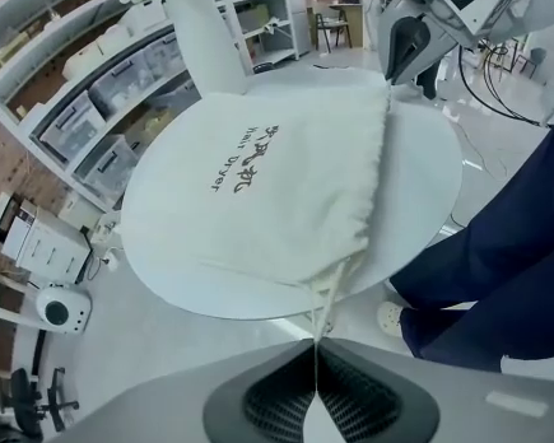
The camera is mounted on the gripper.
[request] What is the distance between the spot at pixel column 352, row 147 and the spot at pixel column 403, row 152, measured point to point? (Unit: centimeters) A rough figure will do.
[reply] My estimate is 6 cm.
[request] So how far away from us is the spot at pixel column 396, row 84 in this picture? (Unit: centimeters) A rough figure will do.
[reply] Roughly 25 cm from the viewpoint.
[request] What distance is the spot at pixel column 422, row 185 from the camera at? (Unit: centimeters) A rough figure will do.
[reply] Depth: 14 cm.
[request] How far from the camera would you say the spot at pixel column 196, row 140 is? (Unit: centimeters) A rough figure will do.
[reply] Estimated at 26 cm.
